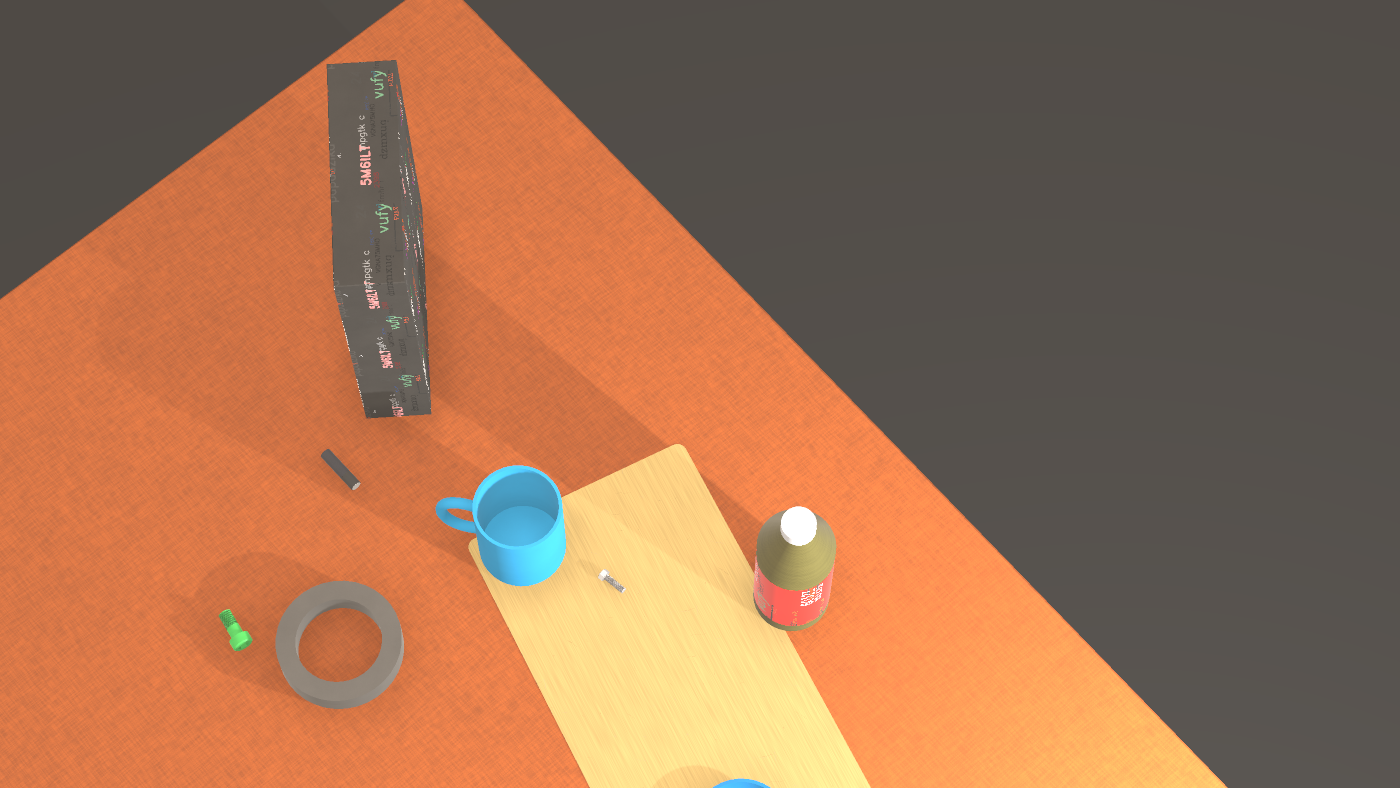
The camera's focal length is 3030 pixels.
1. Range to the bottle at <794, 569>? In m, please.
about 2.56 m
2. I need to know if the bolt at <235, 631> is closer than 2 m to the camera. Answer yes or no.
no
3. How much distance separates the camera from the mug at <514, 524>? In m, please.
about 2.72 m
